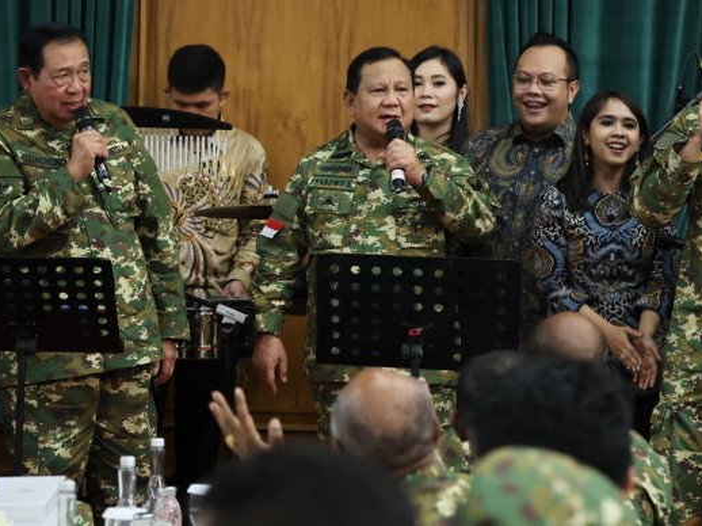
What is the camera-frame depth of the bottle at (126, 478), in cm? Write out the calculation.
Edges: (127, 455), (126, 507)
Actual size parallel to the image plane: about 14.0 cm
Size in pixels = sqrt((127 - 126)^2 + (507 - 455)^2) = 52 px
Focal length: about 3140 px
Depth = focal length * actual size / size in pixels = 3140 * 14.0 / 52 = 845.4 cm
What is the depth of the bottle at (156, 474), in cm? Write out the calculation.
Edges: (159, 437), (153, 511)
Actual size parallel to the image plane: about 19.4 cm
Size in pixels = sqrt((159 - 153)^2 + (511 - 437)^2) = 74 px
Depth = focal length * actual size / size in pixels = 3140 * 19.4 / 74 = 823.2 cm
